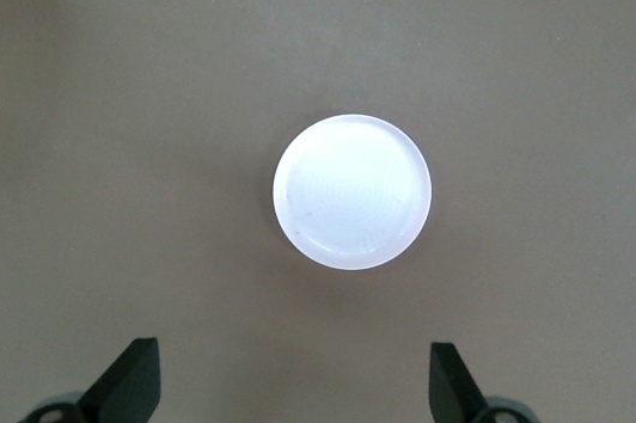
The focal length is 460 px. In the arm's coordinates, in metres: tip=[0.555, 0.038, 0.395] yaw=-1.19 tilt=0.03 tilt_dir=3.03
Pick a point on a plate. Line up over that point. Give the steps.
Plate: pixel (352, 182)
Going straight down, the gripper lands at: (321, 187)
Gap right in the image ≈ 0.036 m
Gap up in the image ≈ 0.005 m
Image right, in the arm's axes = (cos(yaw), sin(yaw)) = (cos(-1.19), sin(-1.19)) = (0.372, -0.928)
Image up, in the arm's axes = (-sin(yaw), cos(yaw)) = (0.928, 0.372)
Move = gap right × image right + gap up × image up = 0.036 × (0.372, -0.928) + 0.005 × (0.928, 0.372) = (0.018, -0.032) m
Target = tip + move = (0.555, 0.038) + (0.018, -0.032) = (0.573, 0.006) m
Distance to move = √(0.018² + (-0.032)²) = 0.037 m
Lined up before the move (within 0.02 m)? 0.037 ≥ 0.02, so no
